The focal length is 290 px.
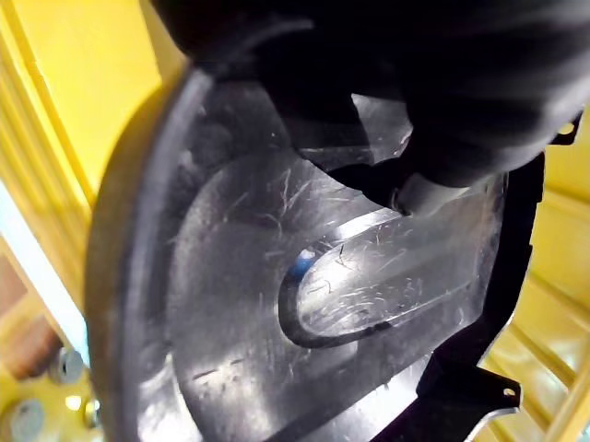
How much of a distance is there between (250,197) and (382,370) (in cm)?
11.2

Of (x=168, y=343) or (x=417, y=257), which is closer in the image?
(x=168, y=343)

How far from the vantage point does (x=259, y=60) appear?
6.0 cm

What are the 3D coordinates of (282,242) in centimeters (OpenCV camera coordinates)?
(-0.6, 0.2, 9.7)

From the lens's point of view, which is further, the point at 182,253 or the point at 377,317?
the point at 377,317

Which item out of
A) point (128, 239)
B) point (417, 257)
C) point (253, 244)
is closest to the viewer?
point (128, 239)

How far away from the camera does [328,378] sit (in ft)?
0.40

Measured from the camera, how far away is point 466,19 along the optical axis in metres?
0.04

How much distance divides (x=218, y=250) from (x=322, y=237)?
43 millimetres

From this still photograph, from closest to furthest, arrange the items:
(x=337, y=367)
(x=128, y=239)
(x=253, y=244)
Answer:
(x=128, y=239), (x=253, y=244), (x=337, y=367)

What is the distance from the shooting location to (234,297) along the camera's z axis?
0.279 feet

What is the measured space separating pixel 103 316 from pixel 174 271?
0.02m

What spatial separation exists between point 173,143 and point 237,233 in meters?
0.03

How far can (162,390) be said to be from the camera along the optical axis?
65 millimetres

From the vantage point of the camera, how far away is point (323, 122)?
8.7 centimetres

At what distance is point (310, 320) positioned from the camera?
112 mm

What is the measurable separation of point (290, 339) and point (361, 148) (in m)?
0.07

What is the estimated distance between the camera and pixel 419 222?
5.83 inches

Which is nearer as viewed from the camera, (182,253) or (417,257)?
(182,253)

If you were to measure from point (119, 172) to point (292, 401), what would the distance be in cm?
9.7

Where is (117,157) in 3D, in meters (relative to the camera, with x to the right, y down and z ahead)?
(-0.039, -0.017, 0.061)

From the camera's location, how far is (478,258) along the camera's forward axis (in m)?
0.20

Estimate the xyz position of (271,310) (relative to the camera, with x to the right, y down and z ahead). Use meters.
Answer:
(-0.010, 0.025, 0.099)
